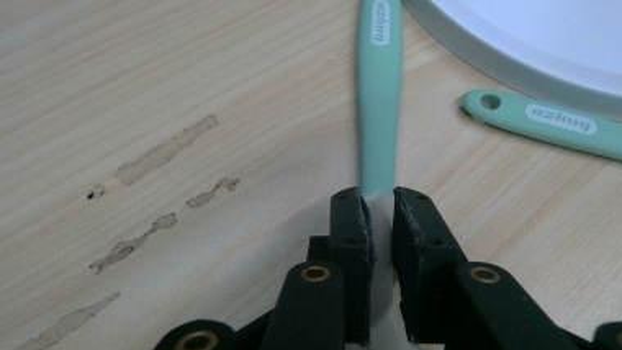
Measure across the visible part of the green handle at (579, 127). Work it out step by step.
Real span: about 1.3 cm
Opposite edges: (574, 148), (583, 113)
Span in the image = sqrt((583 - 574)^2 + (148 - 113)^2) = 36 px
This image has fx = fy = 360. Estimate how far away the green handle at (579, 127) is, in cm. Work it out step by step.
Depth = focal length * real span / span in the image = 360 * 1.3 / 36 = 13.0 cm
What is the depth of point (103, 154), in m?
0.126
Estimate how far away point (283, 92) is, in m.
0.136
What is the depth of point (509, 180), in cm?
12.3
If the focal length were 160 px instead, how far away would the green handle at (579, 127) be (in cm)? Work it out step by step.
Depth = focal length * real span / span in the image = 160 * 1.3 / 36 = 5.8 cm
